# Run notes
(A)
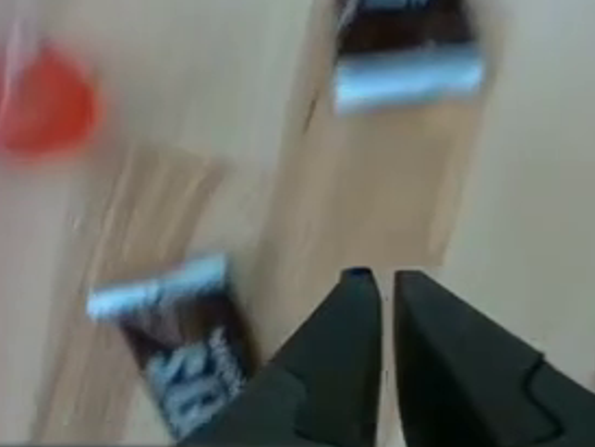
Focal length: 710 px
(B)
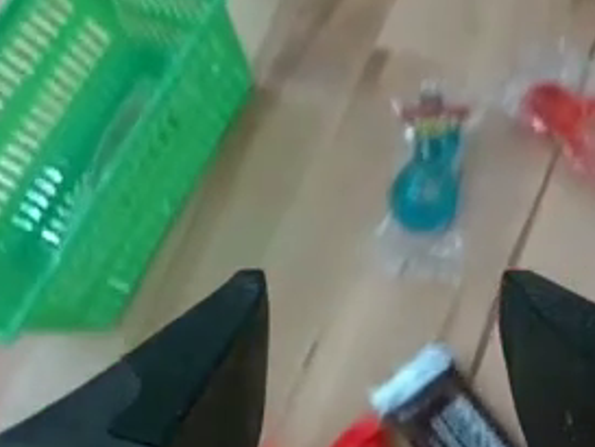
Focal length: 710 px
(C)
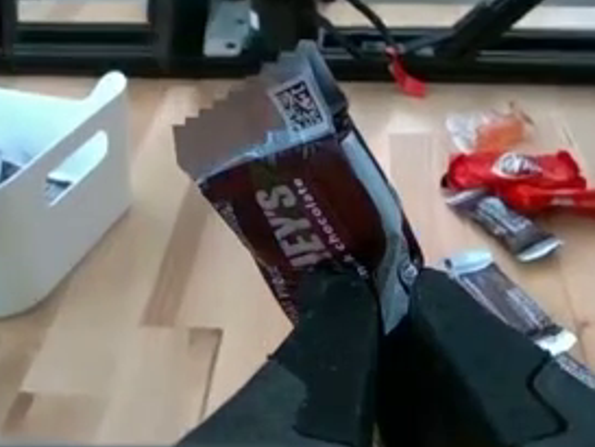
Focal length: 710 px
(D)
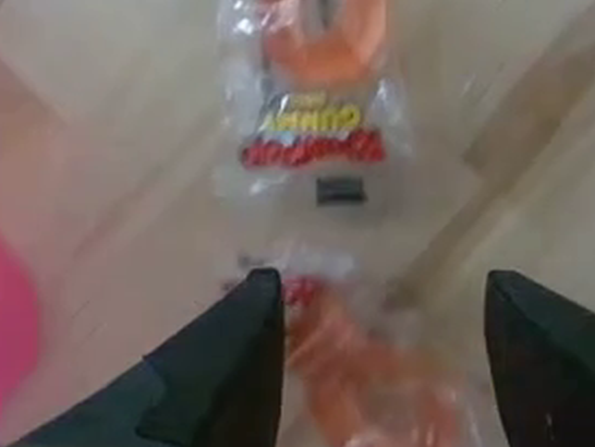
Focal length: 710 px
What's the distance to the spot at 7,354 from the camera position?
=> 0.160 m
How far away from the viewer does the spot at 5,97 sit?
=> 0.155 m
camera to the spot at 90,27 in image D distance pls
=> 0.147 m
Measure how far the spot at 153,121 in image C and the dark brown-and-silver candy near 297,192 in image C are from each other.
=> 0.448 m
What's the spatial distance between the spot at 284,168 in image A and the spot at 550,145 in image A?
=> 0.061 m
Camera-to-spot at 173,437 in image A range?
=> 0.176 m
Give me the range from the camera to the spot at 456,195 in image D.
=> 0.125 m
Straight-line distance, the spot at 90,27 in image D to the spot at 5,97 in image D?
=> 0.026 m
